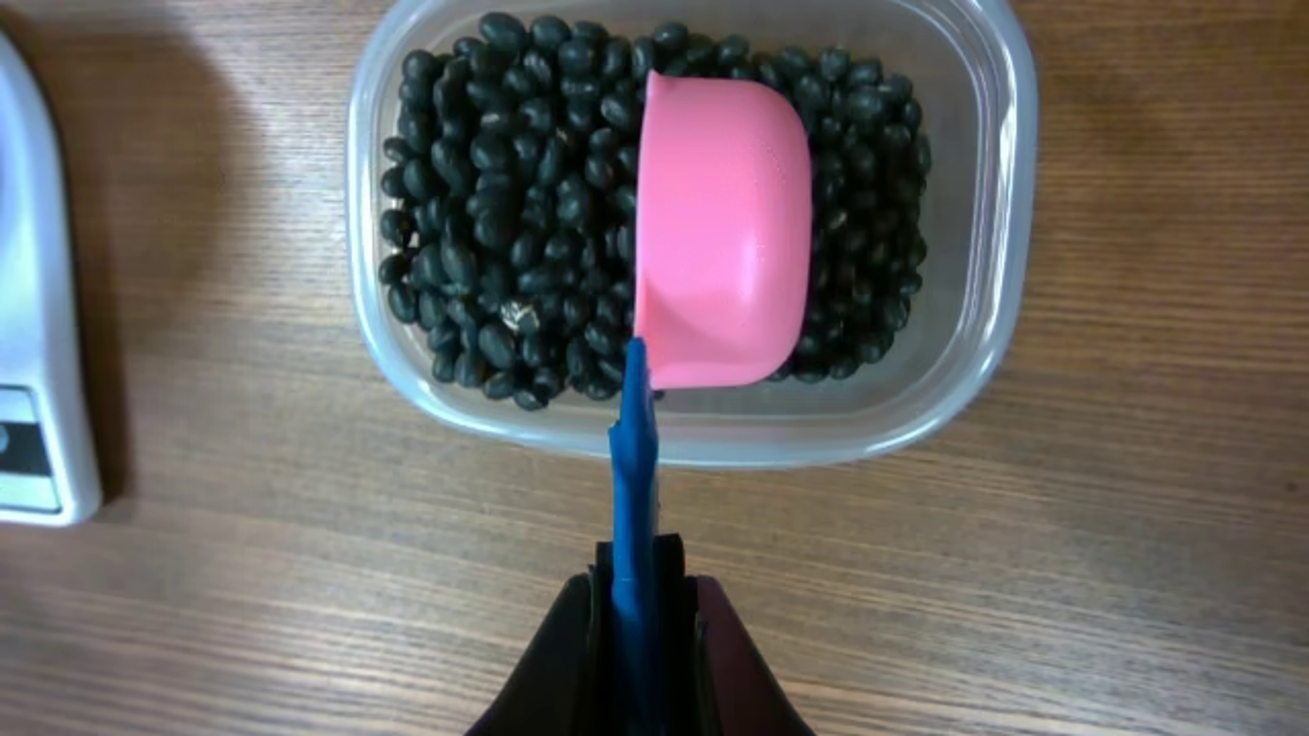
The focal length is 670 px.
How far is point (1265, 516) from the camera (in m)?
0.202
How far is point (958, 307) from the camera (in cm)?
15.3
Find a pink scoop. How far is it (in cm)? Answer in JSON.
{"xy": [725, 207], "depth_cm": 13.3}
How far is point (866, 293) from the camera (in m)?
0.184
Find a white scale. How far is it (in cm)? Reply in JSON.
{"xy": [48, 450], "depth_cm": 26.5}
